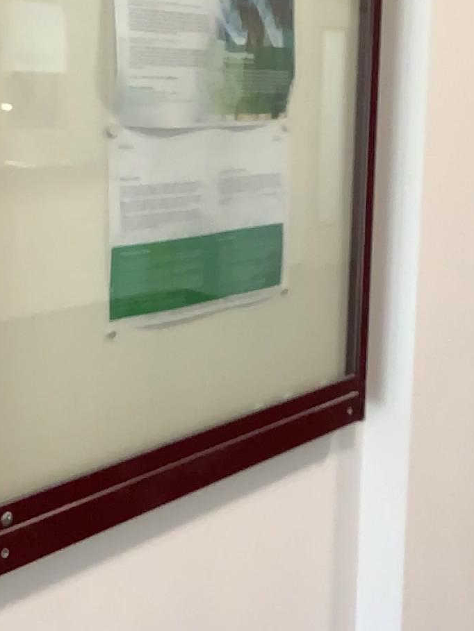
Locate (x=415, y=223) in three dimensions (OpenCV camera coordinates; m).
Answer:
(0.34, -0.18, 2.12)

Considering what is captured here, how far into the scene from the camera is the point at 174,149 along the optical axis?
1.68m

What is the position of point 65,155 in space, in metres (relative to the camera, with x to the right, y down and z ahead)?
(-0.23, -0.22, 1.53)

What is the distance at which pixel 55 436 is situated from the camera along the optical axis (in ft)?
5.25

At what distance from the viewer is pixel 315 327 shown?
6.76ft

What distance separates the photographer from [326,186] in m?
2.01

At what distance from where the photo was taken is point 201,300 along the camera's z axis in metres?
1.80

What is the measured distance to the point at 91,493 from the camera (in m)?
1.64

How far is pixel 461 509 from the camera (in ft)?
8.16

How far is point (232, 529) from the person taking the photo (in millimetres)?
1987

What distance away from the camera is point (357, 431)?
2.24m
